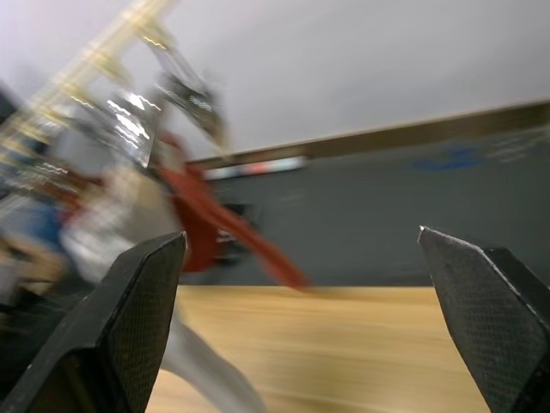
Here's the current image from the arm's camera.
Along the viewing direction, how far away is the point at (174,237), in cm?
9.6 centimeters
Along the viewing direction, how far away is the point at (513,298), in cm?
6.4 centimeters
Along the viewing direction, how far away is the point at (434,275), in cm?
9.8 centimeters
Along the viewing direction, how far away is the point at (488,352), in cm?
7.1 centimeters
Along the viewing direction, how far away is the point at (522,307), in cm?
6.2 centimeters
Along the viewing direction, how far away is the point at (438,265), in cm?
9.3 centimeters
